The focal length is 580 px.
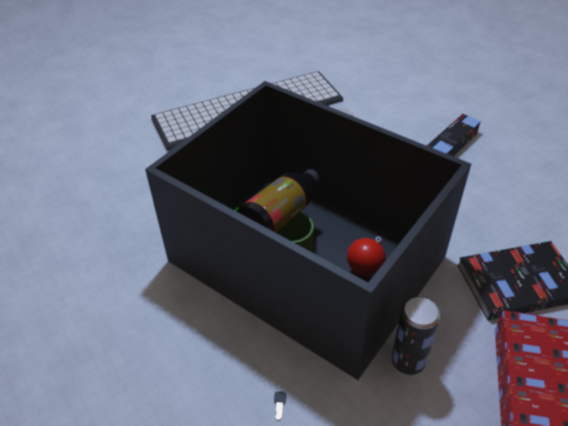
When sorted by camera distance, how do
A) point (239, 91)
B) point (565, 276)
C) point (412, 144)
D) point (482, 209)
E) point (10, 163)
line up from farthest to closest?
point (239, 91), point (10, 163), point (482, 209), point (565, 276), point (412, 144)

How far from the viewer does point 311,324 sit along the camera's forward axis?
2.814ft

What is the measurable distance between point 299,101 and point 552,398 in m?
0.606

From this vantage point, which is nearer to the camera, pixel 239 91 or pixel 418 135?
pixel 418 135

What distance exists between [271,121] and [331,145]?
0.446ft

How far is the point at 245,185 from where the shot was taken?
44.72 inches

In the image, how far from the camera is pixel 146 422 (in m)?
0.834

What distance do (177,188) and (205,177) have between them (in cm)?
15.3

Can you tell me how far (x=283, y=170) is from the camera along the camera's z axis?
1163 mm

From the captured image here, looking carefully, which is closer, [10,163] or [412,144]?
[412,144]

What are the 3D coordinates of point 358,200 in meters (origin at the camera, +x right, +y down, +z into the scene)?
(0.138, -0.024, 1.078)

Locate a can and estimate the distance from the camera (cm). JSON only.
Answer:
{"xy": [414, 335], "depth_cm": 79.9}

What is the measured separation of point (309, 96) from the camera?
137.2 cm

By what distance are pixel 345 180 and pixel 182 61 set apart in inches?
26.91

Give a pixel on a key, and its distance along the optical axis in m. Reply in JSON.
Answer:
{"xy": [280, 402], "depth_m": 0.848}

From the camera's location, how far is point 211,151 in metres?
0.994

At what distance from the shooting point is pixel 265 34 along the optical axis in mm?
1618

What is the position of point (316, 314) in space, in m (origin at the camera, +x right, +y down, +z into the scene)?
(0.047, 0.146, 0.832)

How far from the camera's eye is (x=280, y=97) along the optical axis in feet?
3.410

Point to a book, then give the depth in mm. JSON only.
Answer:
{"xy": [516, 279], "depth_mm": 978}

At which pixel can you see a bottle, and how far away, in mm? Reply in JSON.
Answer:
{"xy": [280, 200], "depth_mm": 925}
